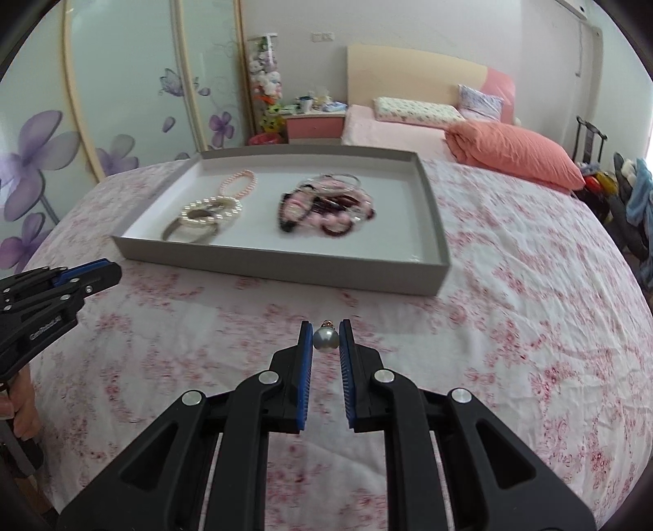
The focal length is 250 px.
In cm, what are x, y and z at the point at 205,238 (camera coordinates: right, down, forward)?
(-12.2, -2.7, 23.2)

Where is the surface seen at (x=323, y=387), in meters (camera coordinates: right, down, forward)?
(-0.002, 0.072, 0.137)

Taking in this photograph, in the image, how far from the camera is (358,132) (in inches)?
51.30

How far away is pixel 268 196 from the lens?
0.917ft

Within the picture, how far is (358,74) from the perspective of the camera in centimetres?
156.4

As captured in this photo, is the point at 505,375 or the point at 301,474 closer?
the point at 301,474

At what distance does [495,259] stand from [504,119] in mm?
2286

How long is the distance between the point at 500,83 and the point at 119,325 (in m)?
2.561

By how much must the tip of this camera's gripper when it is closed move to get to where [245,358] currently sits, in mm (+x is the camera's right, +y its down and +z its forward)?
(-54, 24, 21)

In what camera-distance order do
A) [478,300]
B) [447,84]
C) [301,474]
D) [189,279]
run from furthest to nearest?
[447,84]
[189,279]
[478,300]
[301,474]

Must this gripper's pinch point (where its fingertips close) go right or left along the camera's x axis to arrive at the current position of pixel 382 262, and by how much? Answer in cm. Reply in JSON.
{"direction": "right", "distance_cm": 3.4}

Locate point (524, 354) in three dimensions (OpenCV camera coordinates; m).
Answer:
(0.147, 0.066, 0.134)

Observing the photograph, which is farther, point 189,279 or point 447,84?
point 447,84

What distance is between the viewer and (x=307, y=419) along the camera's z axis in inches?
4.85

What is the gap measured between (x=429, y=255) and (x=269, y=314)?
0.137 m

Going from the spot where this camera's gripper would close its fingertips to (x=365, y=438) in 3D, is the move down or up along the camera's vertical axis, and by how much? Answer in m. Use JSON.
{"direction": "down", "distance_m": 0.059}

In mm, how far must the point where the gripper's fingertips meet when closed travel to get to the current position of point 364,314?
49

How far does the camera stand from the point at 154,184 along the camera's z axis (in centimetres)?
35.2

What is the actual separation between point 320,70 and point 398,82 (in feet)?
2.116

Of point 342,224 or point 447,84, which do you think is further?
point 447,84

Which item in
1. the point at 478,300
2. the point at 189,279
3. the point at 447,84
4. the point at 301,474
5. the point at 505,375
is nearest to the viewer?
the point at 301,474

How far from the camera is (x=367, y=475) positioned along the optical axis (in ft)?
0.322

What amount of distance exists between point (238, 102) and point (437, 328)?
222.0cm

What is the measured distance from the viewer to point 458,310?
0.547ft

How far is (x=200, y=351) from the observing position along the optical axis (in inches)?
6.01

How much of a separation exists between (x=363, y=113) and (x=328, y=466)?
1.930 metres

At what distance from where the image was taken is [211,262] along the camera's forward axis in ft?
0.622
